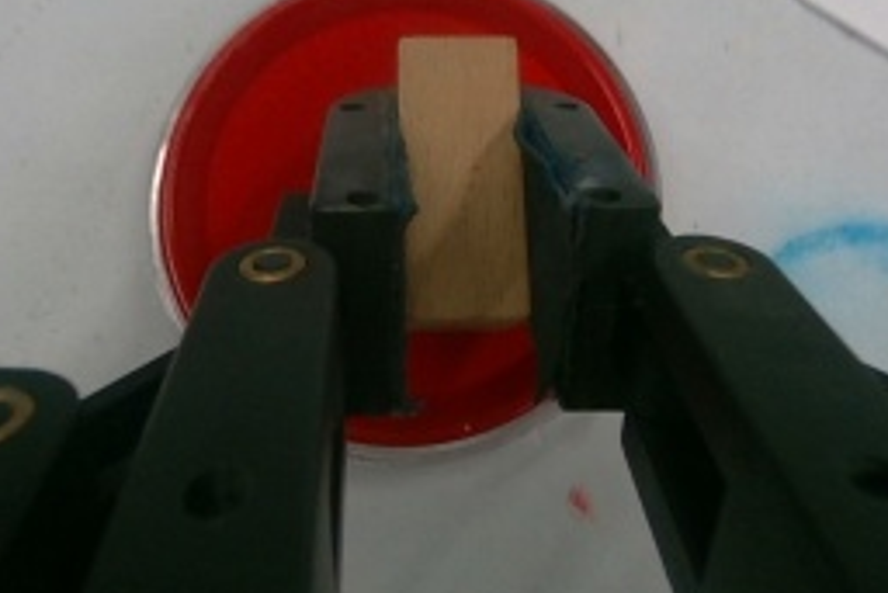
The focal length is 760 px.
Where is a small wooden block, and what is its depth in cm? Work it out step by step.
Pixel: (459, 140)
Edges: (456, 37), (469, 328)
Size in pixels = √((469 - 456)² + (328 - 37)²) = 291 px
True size ≈ 3.9 cm
Distance from the camera = focal length · true size / size in pixels = 760 · 3.9 / 291 = 10.2 cm
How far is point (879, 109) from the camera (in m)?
0.130
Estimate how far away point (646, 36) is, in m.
0.134
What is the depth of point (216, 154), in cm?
12.1
